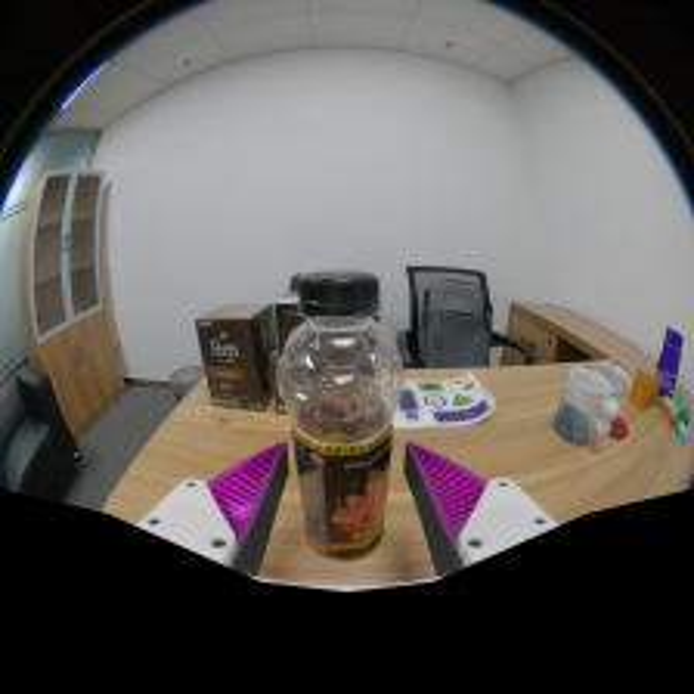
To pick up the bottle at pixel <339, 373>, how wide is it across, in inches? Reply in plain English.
The width of the bottle at pixel <339, 373> is 2 inches.
